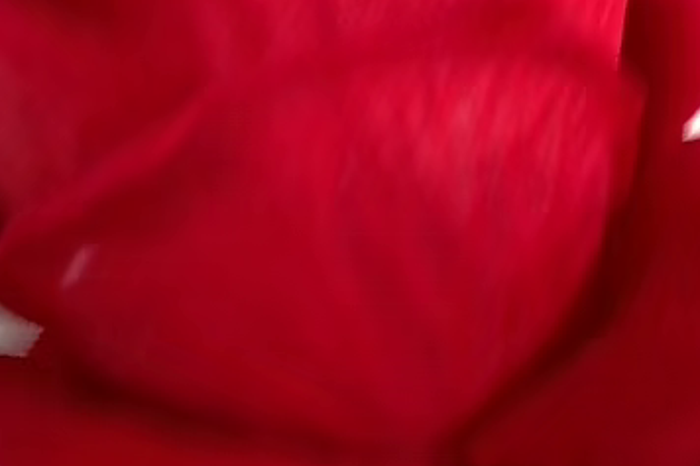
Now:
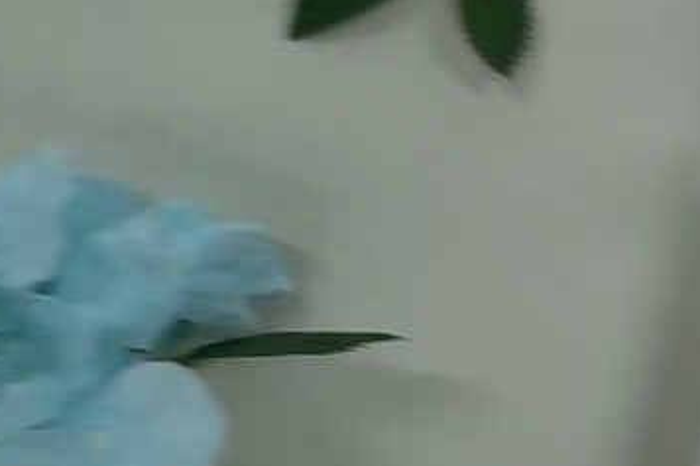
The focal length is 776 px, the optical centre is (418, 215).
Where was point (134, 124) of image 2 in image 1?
out of view
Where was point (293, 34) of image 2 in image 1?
out of view
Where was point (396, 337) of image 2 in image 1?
out of view
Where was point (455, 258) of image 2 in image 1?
out of view
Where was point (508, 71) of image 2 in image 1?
out of view
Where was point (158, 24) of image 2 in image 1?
out of view
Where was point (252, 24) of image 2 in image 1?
out of view
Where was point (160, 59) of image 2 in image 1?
out of view
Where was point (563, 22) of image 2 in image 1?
out of view
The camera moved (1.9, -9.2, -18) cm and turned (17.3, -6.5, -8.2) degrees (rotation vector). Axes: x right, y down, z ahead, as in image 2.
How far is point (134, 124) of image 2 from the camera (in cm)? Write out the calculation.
Match in image 1: out of view, so can't triangulate
Depth by eye ≈ 28.8 cm
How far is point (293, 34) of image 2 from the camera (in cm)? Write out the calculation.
Match in image 1: out of view, so can't triangulate
Depth by eye ≈ 28.5 cm
